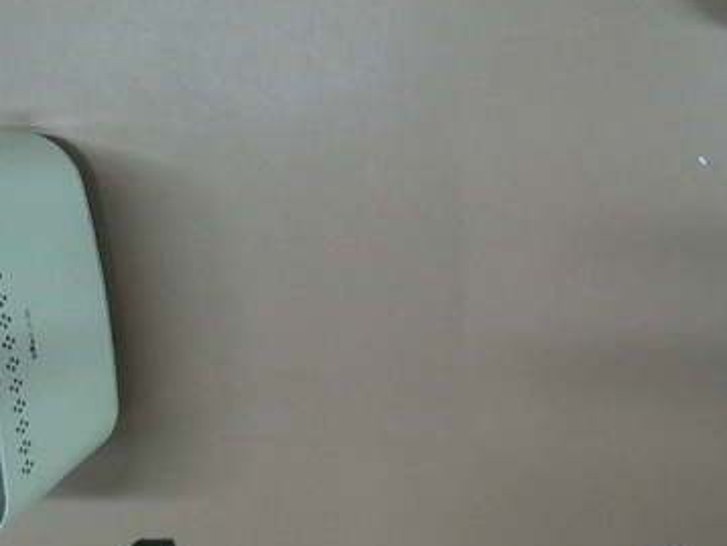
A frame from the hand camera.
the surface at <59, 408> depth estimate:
0.540m.
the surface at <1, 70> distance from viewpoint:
0.610m.
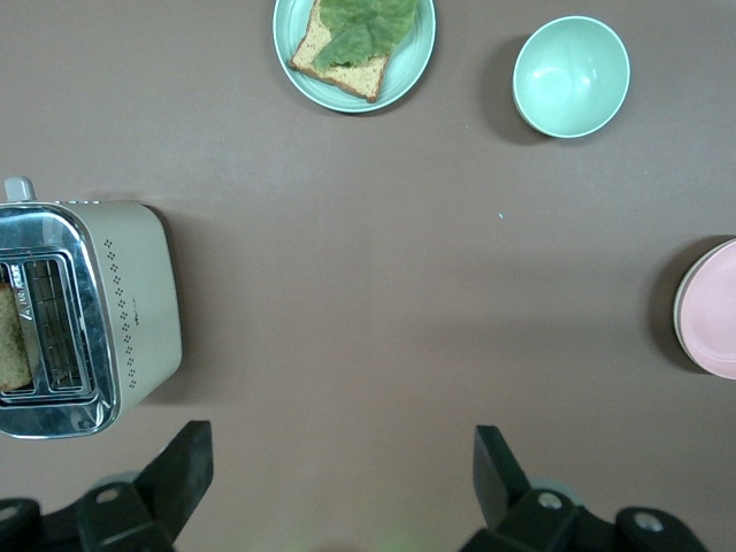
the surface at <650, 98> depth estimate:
0.568m.
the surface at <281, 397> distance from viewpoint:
0.646m.
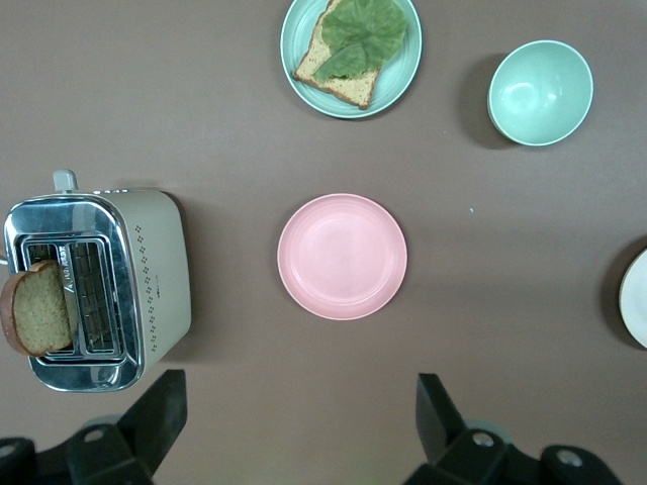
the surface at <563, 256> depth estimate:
0.605m.
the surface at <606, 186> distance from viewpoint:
0.585m.
